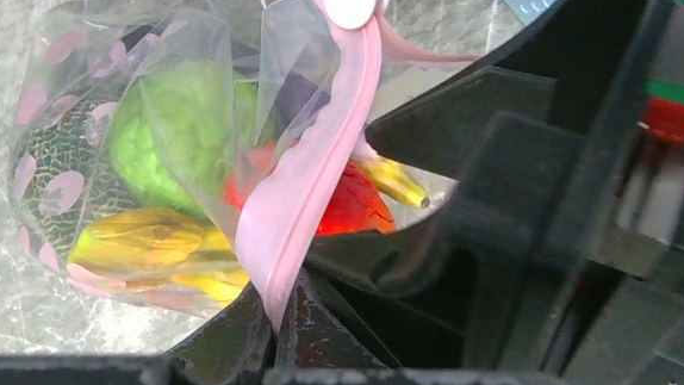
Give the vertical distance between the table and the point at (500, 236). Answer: About 32.6 cm.
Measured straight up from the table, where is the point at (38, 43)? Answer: About 0.0 cm.
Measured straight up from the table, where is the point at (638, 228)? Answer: About 32.6 cm.
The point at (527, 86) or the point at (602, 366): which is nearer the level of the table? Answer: The point at (527, 86).
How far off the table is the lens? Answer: About 38.3 cm.
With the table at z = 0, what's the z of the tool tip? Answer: About 24.2 cm.
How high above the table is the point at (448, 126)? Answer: About 21.6 cm.
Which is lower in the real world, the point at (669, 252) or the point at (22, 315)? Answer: The point at (22, 315).
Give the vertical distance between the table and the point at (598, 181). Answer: About 32.7 cm.
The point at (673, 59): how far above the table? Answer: About 31.6 cm.
